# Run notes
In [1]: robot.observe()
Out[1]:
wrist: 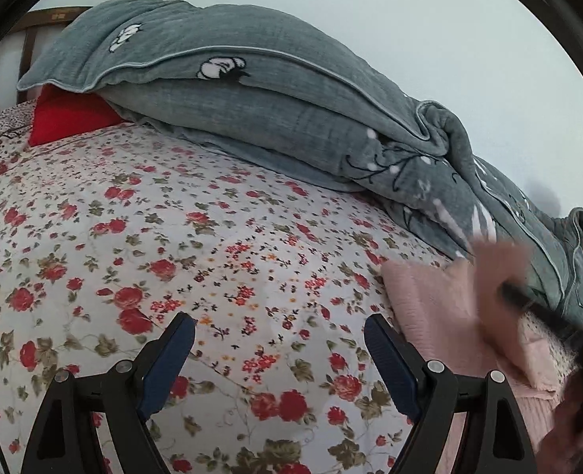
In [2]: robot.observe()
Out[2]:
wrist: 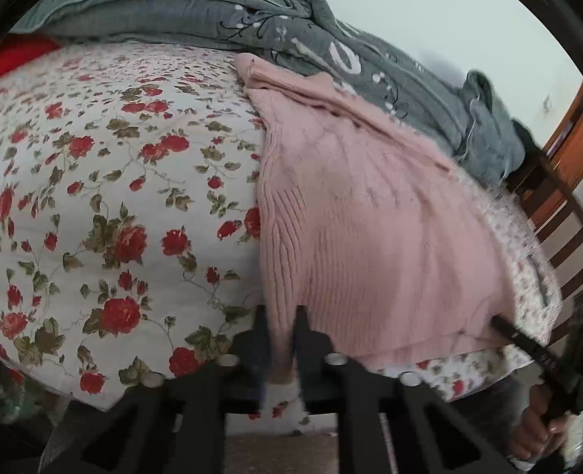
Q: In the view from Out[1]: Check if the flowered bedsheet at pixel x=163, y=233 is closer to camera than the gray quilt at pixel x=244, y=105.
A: Yes
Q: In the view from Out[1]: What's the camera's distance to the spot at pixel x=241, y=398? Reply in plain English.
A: Maybe 11.1 centimetres.
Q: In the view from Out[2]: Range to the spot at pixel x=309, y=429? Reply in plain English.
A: The spot at pixel x=309, y=429 sits about 10.4 centimetres away.
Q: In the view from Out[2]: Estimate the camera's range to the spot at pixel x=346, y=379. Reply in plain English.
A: The camera is 6.8 centimetres from the spot at pixel x=346, y=379.
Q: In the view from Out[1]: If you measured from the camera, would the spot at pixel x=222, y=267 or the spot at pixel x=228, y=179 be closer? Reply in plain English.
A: The nearer one is the spot at pixel x=222, y=267.
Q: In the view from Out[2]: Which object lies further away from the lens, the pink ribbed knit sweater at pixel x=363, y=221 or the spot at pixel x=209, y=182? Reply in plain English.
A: The farther one is the pink ribbed knit sweater at pixel x=363, y=221.
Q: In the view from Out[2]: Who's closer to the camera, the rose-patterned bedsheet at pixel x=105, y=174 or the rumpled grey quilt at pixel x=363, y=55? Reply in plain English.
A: The nearer one is the rose-patterned bedsheet.
